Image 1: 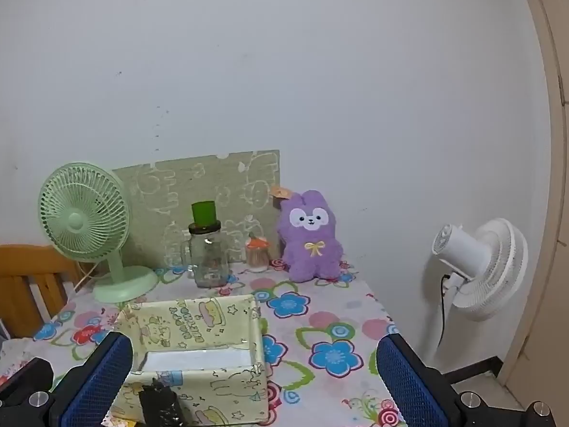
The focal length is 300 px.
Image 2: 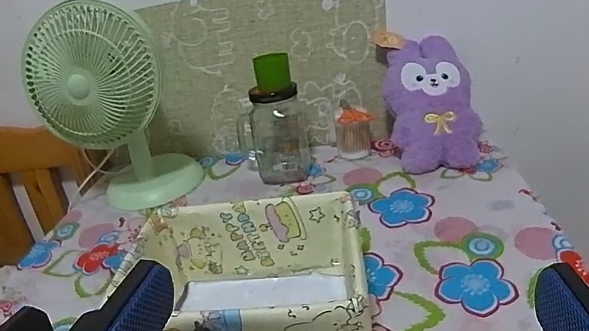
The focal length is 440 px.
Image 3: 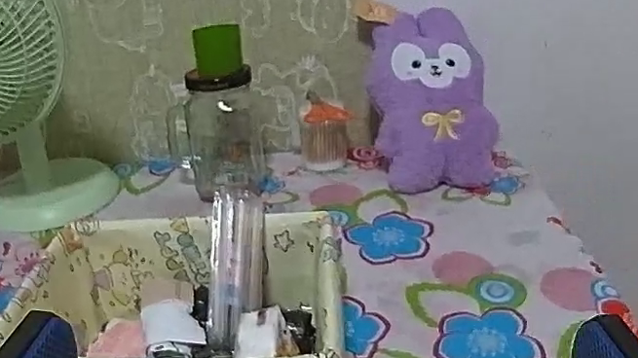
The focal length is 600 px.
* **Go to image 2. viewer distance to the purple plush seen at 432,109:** 63.2 cm
